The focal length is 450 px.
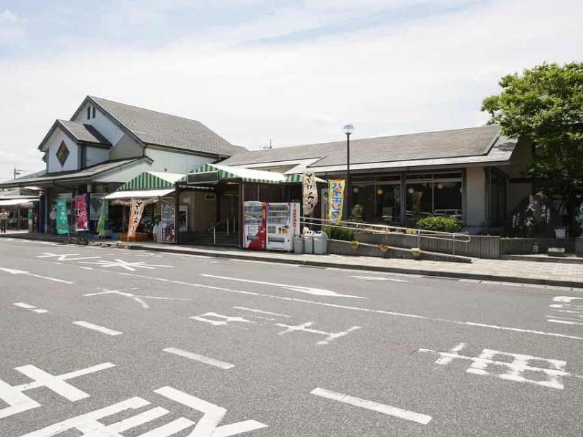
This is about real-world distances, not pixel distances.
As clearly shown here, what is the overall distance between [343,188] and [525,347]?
49.0 ft

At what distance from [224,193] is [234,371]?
2179cm

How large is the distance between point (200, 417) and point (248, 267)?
1118cm

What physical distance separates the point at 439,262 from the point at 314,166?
10.6 m

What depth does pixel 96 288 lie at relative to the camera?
9895 mm

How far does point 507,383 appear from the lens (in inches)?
172

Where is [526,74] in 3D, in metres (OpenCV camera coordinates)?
(9.97, -6.10, 18.78)

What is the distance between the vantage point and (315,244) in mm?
18091

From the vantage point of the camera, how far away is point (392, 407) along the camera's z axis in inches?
150

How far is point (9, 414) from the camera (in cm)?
369

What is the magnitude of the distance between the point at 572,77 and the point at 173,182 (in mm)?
18501

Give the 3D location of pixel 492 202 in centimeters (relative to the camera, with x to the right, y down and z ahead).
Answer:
(970, -79, 2146)

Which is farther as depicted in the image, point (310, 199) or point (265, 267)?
point (310, 199)

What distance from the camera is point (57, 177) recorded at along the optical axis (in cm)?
3078

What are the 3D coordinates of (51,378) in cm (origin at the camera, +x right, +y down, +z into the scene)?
(-237, 158, 450)

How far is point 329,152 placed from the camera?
2706 cm

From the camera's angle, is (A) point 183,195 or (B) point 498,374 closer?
(B) point 498,374

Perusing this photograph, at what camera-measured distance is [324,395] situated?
4.09m

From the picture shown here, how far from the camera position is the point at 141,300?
28.2 feet

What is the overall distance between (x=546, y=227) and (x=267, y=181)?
1292 cm

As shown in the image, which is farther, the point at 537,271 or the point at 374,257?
the point at 374,257

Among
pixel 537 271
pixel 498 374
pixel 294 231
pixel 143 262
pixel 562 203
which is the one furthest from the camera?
pixel 562 203

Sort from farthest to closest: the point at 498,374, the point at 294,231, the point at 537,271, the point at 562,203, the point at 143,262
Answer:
the point at 562,203, the point at 294,231, the point at 143,262, the point at 537,271, the point at 498,374
